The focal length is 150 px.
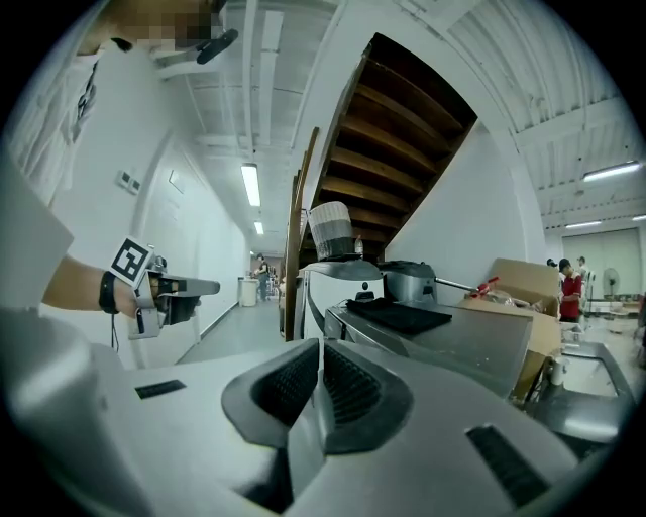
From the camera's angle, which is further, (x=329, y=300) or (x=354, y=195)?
(x=354, y=195)

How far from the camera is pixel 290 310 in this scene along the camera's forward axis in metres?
1.886

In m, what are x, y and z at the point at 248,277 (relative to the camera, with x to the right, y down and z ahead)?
(-1.992, 0.340, 3.829)

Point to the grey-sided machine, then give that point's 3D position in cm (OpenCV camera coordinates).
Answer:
[444, 337], at (28.2, 17.0, 27.9)

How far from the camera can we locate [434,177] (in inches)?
53.35

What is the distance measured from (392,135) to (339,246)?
114.4 centimetres

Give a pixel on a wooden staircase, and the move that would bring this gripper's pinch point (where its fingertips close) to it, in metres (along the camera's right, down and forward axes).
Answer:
(394,132), offset (0.640, -1.233, 0.935)

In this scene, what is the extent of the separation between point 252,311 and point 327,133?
11.865 ft

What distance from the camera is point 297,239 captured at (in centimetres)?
193.0

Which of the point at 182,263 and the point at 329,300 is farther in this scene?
the point at 182,263

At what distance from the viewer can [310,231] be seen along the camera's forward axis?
171.8 centimetres

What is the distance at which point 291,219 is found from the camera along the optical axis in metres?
1.921

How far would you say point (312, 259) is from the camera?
2.133 meters

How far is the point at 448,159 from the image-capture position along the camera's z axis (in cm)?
115.6

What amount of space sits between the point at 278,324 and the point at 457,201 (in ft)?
10.499

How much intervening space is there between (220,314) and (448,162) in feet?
13.408

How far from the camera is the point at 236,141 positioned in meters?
1.203

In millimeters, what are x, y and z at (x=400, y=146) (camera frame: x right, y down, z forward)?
(697, -1068, 1096)

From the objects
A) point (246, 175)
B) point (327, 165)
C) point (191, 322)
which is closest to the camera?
point (327, 165)
